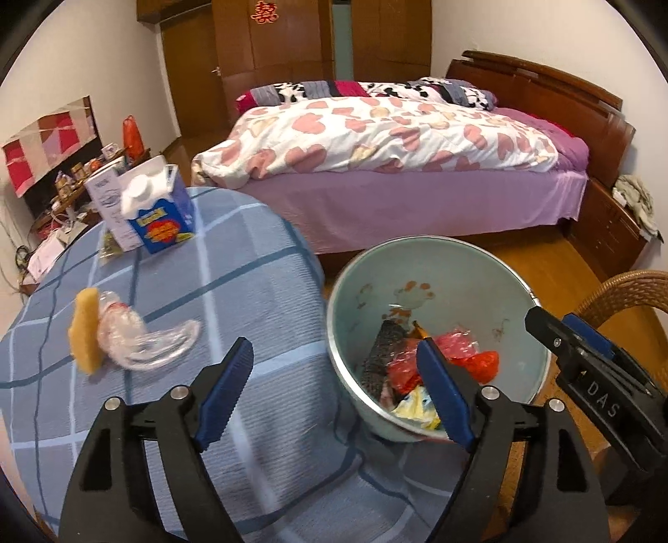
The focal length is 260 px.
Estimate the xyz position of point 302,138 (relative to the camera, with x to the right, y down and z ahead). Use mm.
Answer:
(-91, -384, 655)

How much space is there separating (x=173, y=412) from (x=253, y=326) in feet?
0.450

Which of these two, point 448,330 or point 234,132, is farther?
point 234,132

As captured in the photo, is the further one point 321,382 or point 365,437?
point 365,437

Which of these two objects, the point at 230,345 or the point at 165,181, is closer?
the point at 230,345

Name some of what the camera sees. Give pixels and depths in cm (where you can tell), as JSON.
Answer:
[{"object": "blue checked cloth", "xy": [234, 272], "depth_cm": 23.7}, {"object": "white box", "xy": [107, 201]}, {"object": "blue carton", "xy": [161, 209], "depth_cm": 24.7}, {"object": "yellow sponge", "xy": [86, 330]}, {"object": "pale green basin", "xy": [434, 272], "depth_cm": 30.7}, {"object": "crumpled clear plastic wrap", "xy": [142, 338]}]

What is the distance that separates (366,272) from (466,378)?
0.201m

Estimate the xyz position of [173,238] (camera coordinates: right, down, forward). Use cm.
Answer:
(-20.5, -4.6, 28.2)

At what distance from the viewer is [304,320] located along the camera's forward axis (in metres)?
0.198

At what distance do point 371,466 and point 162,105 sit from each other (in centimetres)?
410.8

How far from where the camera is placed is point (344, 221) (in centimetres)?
81.8

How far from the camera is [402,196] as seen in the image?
0.790 meters

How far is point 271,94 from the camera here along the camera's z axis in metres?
1.227

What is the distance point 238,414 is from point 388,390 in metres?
0.219

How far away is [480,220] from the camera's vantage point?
93.3cm

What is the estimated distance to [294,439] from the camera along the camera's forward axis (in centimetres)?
13.7

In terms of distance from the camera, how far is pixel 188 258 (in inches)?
10.35

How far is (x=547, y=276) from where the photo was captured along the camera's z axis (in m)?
0.980
